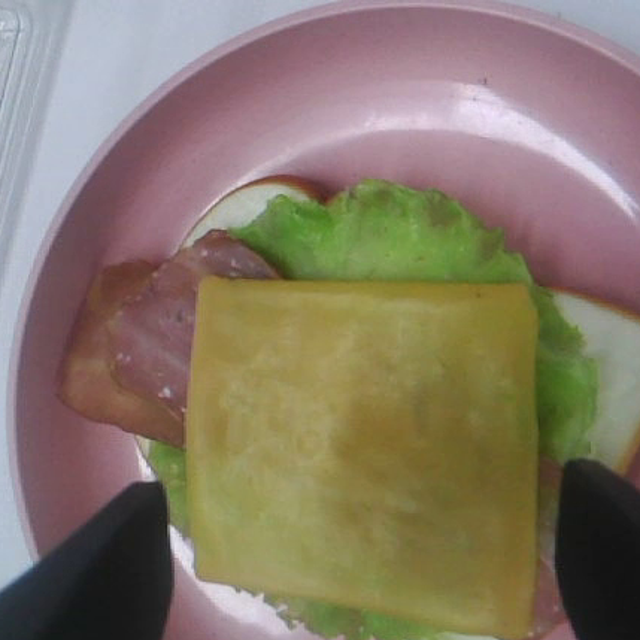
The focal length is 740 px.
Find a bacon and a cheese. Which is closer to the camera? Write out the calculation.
Bacon: at (126, 372), depth: about 19.8 cm
Cheese: at (364, 428), depth: about 16.5 cm
Depths: 16.5 < 19.8
Closer: cheese
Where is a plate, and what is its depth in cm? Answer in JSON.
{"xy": [496, 105], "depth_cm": 19.5}
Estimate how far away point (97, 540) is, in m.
0.10
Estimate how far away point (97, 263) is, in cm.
21.7
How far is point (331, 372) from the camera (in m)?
0.17
